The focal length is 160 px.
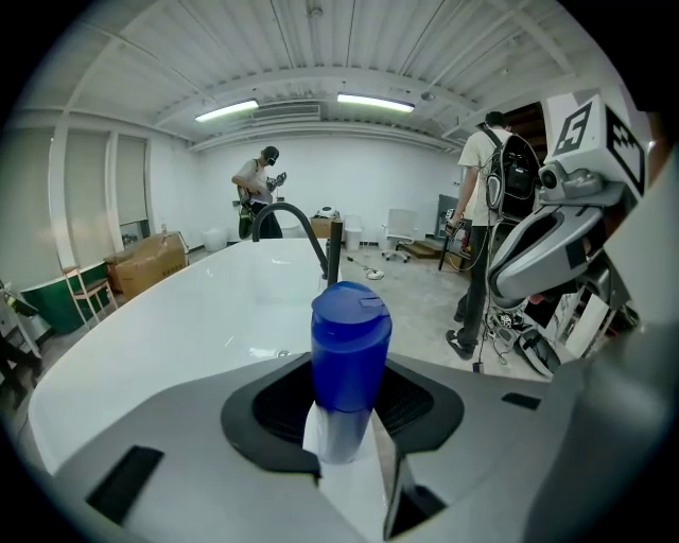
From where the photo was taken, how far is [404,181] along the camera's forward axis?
10.881 feet

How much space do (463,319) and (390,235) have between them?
179.7cm

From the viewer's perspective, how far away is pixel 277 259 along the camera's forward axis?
1.186 meters

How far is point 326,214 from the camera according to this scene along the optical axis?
2927 mm

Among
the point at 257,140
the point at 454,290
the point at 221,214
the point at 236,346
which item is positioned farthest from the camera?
the point at 221,214

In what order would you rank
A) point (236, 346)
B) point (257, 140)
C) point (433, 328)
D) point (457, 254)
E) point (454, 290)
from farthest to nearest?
point (257, 140), point (457, 254), point (454, 290), point (433, 328), point (236, 346)

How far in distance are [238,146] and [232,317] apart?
163.52 inches

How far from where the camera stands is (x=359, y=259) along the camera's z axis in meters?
2.852

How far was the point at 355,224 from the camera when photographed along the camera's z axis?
11.439 feet

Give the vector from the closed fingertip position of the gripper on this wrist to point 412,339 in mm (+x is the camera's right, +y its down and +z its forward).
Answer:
(537, 451, 983)

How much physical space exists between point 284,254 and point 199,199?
411.9 centimetres

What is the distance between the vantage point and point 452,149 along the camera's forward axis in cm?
273.5

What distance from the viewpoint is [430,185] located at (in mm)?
3342

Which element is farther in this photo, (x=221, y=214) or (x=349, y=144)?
(x=221, y=214)

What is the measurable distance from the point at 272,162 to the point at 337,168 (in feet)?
6.716

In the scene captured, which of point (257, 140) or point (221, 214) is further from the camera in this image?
point (221, 214)

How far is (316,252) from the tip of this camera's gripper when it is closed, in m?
0.422

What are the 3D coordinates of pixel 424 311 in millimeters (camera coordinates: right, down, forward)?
(827, 373, 1426)

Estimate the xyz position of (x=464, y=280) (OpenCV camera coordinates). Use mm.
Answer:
(1874, 116, 2059)

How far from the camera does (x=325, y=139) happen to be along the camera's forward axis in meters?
2.911

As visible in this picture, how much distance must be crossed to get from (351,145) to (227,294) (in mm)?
3749

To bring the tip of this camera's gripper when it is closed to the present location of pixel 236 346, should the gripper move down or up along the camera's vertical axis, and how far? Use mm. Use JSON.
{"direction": "down", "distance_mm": 353}

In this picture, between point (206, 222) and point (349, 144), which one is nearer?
point (349, 144)

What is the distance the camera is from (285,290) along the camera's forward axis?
3.925 ft

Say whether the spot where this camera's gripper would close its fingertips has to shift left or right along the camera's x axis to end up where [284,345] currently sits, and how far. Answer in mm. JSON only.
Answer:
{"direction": "left", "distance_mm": 311}

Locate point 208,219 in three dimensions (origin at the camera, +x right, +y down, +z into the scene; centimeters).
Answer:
(-340.6, -140.5, 338.1)

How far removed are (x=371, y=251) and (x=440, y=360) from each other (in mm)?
2655
